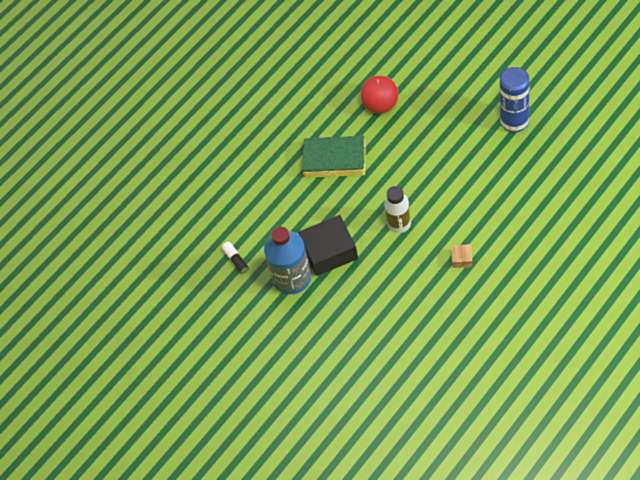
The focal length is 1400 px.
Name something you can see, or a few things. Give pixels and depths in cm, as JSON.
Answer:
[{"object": "bottle", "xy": [397, 210], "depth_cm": 243.3}, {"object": "box", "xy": [328, 245], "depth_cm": 244.4}]

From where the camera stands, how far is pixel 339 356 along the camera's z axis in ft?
7.79

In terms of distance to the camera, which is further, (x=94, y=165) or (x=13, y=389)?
(x=94, y=165)

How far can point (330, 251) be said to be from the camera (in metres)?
2.44

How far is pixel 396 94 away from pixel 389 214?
0.901 feet

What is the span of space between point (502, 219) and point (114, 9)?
0.94 metres

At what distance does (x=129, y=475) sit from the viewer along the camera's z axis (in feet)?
7.56

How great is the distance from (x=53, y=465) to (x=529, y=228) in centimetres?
91.6

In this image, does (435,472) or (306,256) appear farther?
(306,256)

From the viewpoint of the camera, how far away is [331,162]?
2560 mm

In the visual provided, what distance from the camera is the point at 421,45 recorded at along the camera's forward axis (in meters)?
2.71

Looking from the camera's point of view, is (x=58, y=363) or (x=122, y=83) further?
(x=122, y=83)

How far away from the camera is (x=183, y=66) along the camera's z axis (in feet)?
9.05

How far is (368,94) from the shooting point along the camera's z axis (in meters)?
2.59

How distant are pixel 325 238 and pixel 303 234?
4.1cm

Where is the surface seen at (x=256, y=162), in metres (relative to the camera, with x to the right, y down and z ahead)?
(-0.119, -0.145, 2.612)

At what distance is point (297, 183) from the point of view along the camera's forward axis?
257.6cm

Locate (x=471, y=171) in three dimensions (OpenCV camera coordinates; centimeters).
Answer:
(27.6, -12.5, 254.3)
